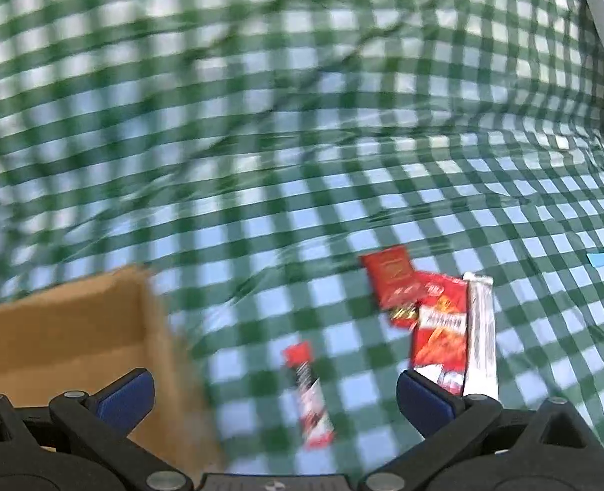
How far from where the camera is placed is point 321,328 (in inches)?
14.59

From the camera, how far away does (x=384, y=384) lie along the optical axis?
1.085ft

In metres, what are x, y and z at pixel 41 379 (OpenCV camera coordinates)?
(-0.266, 0.131, 0.295)

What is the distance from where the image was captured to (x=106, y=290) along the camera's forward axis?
0.260m

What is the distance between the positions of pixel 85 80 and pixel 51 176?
0.505ft

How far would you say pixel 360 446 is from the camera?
0.959 feet

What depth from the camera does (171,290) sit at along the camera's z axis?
15.76 inches

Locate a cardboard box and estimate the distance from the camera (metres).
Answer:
(37, 333), 0.271 metres

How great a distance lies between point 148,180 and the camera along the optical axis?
18.16 inches

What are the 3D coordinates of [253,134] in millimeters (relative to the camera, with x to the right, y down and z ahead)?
(-64, -152, 487)

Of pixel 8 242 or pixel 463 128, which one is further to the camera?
pixel 463 128

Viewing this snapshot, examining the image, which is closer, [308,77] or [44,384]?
[44,384]

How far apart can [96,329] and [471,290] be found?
38.9 cm

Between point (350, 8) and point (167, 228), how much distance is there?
1.265 feet

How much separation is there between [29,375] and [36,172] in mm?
305

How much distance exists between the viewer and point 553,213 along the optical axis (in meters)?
0.475

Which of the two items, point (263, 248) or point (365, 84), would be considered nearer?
point (263, 248)

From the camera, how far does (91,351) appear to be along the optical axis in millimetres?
313
